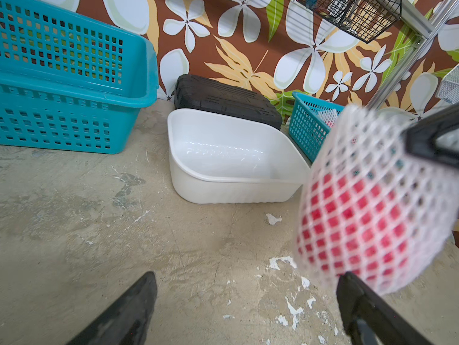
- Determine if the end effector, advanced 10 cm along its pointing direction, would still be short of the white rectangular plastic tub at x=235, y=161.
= yes
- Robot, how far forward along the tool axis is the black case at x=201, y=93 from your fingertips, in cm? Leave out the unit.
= 37.0
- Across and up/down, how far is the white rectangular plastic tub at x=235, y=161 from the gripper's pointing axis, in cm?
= 2.7 left / 8.5 down
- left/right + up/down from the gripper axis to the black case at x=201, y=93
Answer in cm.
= 9.7 left / 2.7 up
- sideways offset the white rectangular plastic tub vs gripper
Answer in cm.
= 2.7 left
